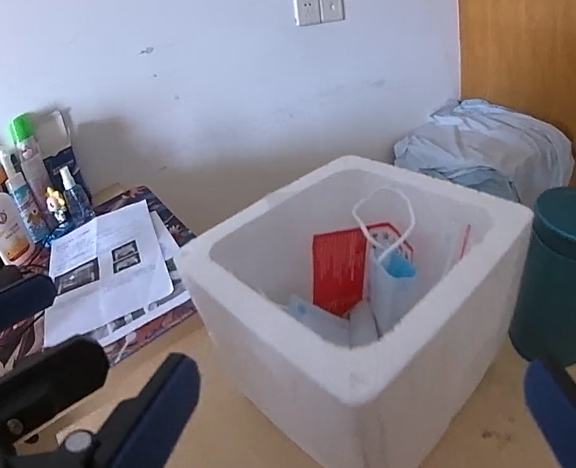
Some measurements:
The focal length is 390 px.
Work out how far the spot at (507,243) is from the camera's viewpoint. (Unit: millimeters) Return JSON. Answer: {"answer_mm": 195}
Between the spot at (153,266) and the spot at (489,437), which is further from where the shot was taken? Return JSON. Answer: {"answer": "spot at (153,266)"}
How far is the spot at (153,266) away from the spot at (489,437) in millimeters? Return JSON. Answer: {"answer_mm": 468}
Between the spot at (392,363) and the spot at (322,301), how much farther out is the latter in millimeters? Return JSON. Answer: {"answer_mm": 158}
